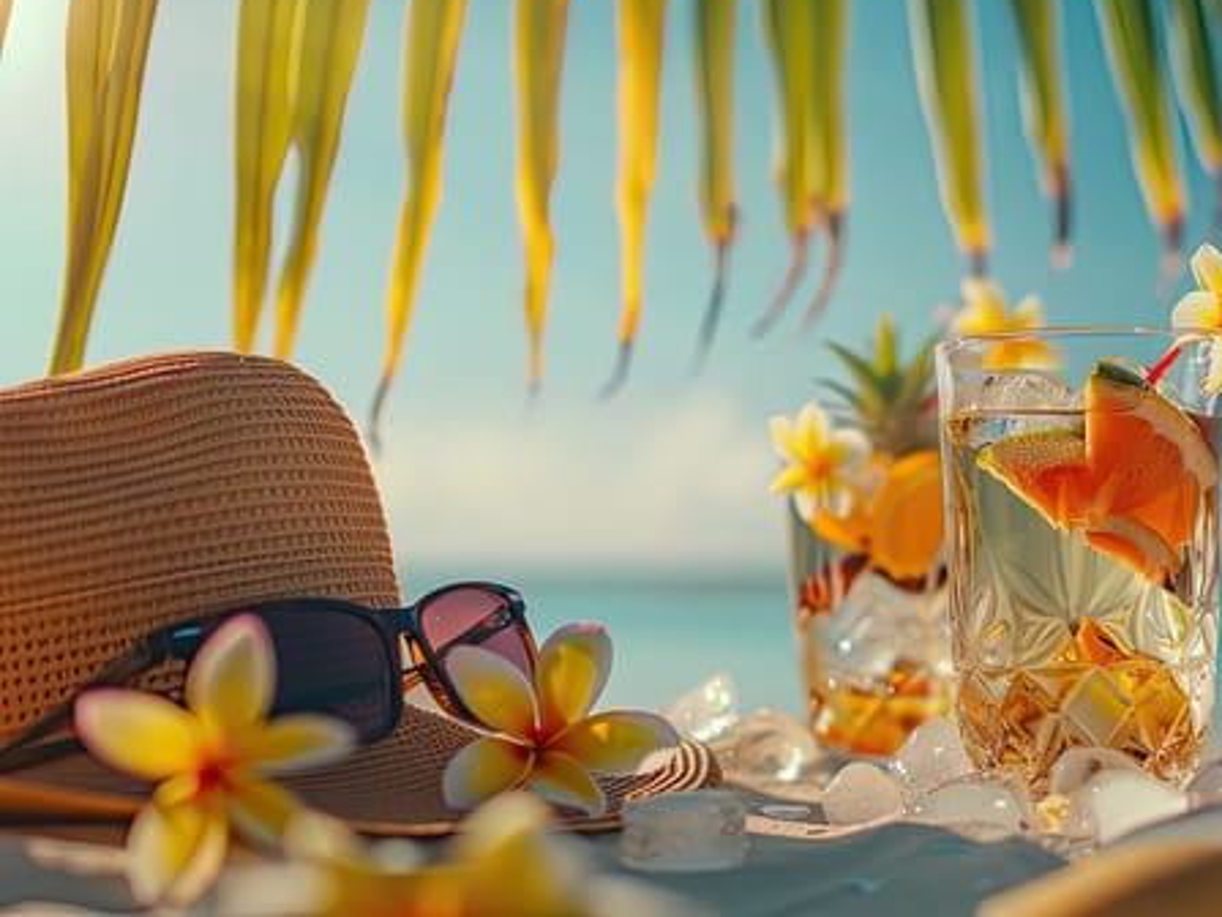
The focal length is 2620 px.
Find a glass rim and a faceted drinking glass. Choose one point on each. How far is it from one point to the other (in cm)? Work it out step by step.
Glass rim: at (1065, 334), depth ~ 76.9 cm
Faceted drinking glass: at (1084, 541), depth ~ 76.6 cm
Offset across the image ~ 6.1 cm
Depth offset = 76.9 - 76.6 = 0.3 cm
Total distance = sqrt(offset across the image**2 + depth offset**2) = sqrt(6.1**2 + 0.3**2) = 6.1 cm
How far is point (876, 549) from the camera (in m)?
1.045
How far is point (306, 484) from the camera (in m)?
0.771
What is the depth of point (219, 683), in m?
0.592
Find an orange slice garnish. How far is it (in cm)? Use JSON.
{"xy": [1116, 473], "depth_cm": 75.9}
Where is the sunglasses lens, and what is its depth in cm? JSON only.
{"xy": [334, 667], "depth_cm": 72.0}
